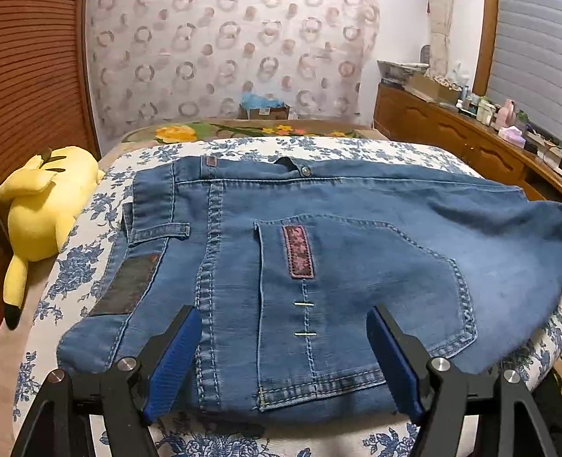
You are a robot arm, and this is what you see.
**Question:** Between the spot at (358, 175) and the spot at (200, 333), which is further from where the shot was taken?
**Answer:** spot at (358, 175)

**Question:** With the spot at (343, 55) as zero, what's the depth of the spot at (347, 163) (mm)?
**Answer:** -1496

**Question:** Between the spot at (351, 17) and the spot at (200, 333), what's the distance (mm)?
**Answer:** 2331

